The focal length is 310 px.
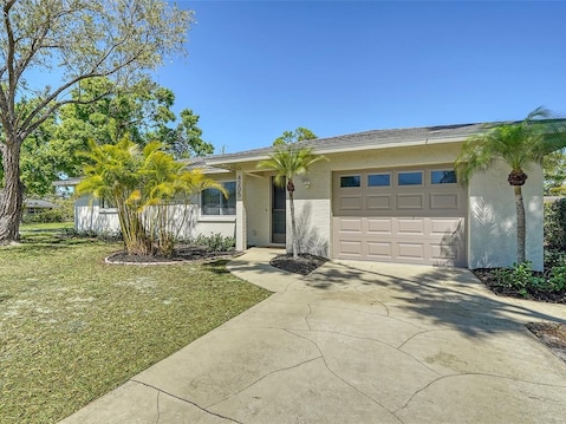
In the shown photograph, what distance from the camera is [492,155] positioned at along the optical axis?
6461 millimetres

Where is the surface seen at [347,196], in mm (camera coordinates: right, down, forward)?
(1773, -425, 8748)

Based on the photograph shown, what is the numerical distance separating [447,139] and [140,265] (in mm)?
7813

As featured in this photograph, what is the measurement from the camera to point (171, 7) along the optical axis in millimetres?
10579

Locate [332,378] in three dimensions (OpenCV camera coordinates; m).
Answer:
(0.42, 1.45, 2.75)

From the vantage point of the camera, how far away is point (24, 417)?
7.03ft

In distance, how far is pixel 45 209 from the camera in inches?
1492

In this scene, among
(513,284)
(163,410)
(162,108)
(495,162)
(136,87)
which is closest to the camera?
(163,410)

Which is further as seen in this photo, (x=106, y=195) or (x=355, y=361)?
(x=106, y=195)

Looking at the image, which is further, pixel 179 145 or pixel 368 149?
pixel 179 145

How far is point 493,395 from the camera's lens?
2556 millimetres

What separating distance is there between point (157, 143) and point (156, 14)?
5208mm

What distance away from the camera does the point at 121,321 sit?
403 cm

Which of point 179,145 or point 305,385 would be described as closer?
point 305,385

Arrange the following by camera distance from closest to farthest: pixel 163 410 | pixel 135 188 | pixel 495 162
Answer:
pixel 163 410, pixel 495 162, pixel 135 188

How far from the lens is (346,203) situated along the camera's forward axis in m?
8.75

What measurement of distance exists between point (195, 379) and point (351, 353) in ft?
5.08

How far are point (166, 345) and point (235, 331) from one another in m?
0.81

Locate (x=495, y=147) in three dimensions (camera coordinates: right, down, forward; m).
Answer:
(3.99, -1.23, 6.11)

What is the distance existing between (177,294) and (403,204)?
19.1ft

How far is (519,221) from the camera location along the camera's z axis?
19.9 feet

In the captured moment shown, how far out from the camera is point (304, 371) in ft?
9.37

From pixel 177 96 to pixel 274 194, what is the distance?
712 inches
